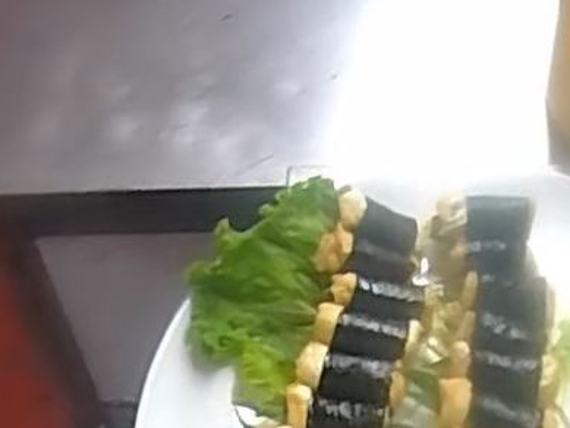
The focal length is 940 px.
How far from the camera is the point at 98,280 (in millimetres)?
760

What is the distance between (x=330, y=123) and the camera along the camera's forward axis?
702 millimetres

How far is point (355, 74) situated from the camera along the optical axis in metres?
0.73

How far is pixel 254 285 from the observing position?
518mm

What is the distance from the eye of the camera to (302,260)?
21.26 inches

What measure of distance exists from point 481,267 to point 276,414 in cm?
14.2

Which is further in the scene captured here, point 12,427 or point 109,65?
point 12,427

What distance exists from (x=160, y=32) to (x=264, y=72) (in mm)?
95

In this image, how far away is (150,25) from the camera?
2.491 ft

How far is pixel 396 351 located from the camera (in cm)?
49.5

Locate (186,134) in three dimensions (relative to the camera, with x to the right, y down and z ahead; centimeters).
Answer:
(-7.2, -5.9, 69.2)

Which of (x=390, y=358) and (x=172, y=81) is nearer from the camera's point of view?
(x=390, y=358)

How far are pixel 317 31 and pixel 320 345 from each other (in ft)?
1.07

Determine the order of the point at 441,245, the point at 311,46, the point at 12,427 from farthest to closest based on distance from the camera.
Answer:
the point at 12,427
the point at 311,46
the point at 441,245

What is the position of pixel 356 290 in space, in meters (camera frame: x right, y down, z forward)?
(0.039, 0.042, 0.515)

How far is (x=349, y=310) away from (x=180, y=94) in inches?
11.01

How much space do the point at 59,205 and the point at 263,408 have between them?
10.51 inches

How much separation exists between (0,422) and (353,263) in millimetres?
1059

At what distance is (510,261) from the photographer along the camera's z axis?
0.53 m

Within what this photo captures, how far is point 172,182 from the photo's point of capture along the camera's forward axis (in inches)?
25.80

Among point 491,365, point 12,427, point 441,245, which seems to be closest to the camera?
point 491,365

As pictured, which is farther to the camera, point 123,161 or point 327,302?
point 123,161

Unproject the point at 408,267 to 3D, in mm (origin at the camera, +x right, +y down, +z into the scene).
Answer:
(70, 30, 532)
